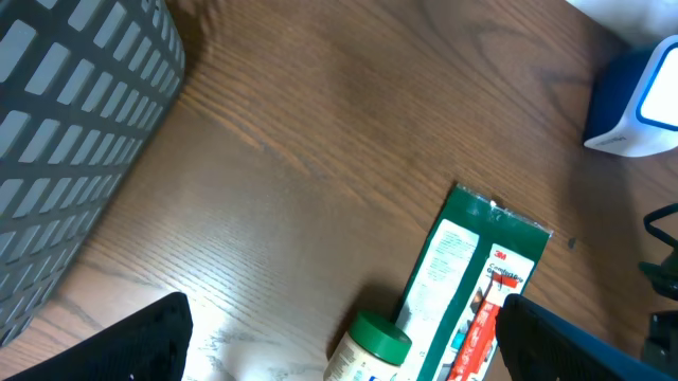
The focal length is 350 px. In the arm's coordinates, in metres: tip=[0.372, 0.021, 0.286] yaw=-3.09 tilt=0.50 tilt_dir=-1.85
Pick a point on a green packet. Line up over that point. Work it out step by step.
Green packet: pixel (485, 243)
Going straight down, the gripper lands at: (293, 224)
Offset right in the picture ≈ 0.226 m
Offset up in the picture ≈ -0.023 m
Picture right, in the arm's axes = (cos(yaw), sin(yaw)) = (cos(-3.09), sin(-3.09)) = (-0.999, -0.052)
Picture up, in the arm's axes = (-sin(yaw), cos(yaw)) = (0.052, -0.999)
Move = offset right × picture right + offset up × picture up = 0.226 × (-0.999, -0.052) + (-0.023) × (0.052, -0.999) = (-0.227, 0.011) m
Goal = tip + move = (0.372, 0.021) + (-0.227, 0.011) = (0.145, 0.032) m
Length of the move = √((-0.227)² + 0.011²) = 0.227 m
Lined up already (within 0.02 m)? 0.227 ≥ 0.02, so no
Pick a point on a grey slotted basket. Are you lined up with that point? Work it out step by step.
Grey slotted basket: pixel (92, 57)
Going straight down, the gripper lands at: (293, 224)
Offset right in the picture ≈ -0.119 m
Offset up in the picture ≈ 0.107 m
Picture right, in the arm's axes = (cos(yaw), sin(yaw)) = (cos(-3.09), sin(-3.09)) = (-0.999, -0.052)
Picture up, in the arm's axes = (-sin(yaw), cos(yaw)) = (0.052, -0.999)
Move = offset right × picture right + offset up × picture up = -0.119 × (-0.999, -0.052) + 0.107 × (0.052, -0.999) = (0.124, -0.101) m
Goal = tip + move = (0.372, 0.021) + (0.124, -0.101) = (0.496, -0.080) m
Length of the move = √(0.124² + (-0.101)²) = 0.160 m
Lined up (within 0.02 m)? 0.160 ≥ 0.02, so no
